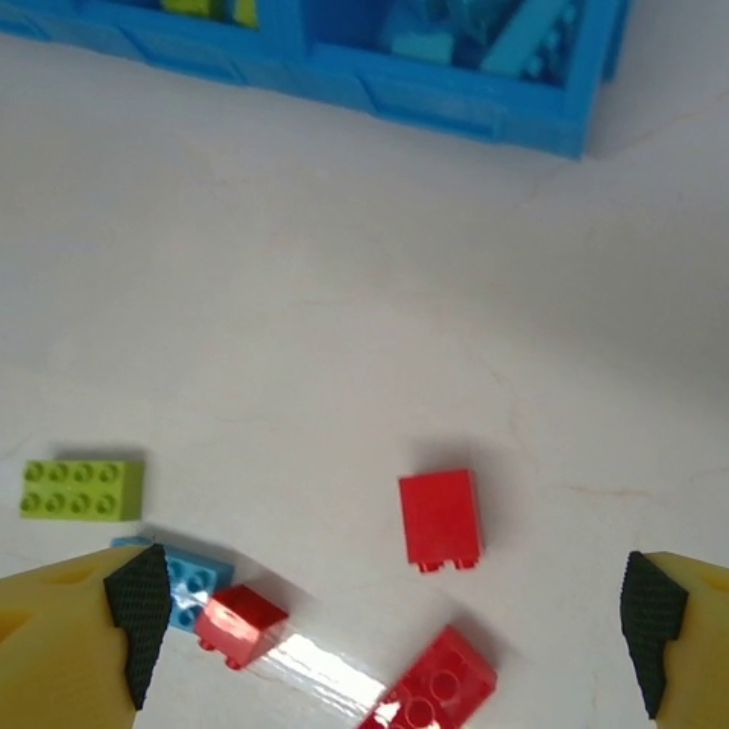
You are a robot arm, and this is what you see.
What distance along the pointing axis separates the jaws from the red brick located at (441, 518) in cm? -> Looks like 13.3 cm.
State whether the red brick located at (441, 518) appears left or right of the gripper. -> Right, judging by the image.
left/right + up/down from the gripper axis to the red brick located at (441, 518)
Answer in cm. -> It's 2.1 cm right and 10.4 cm down in the gripper's frame.
